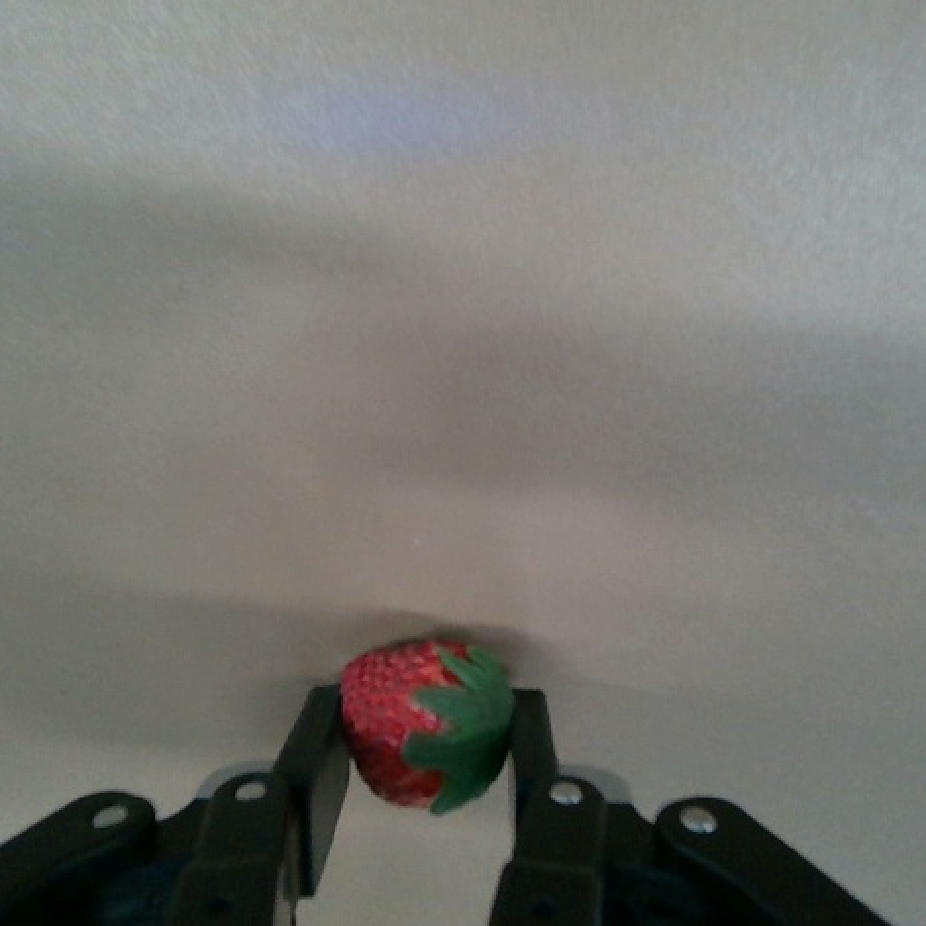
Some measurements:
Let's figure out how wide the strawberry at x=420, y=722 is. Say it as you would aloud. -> three centimetres
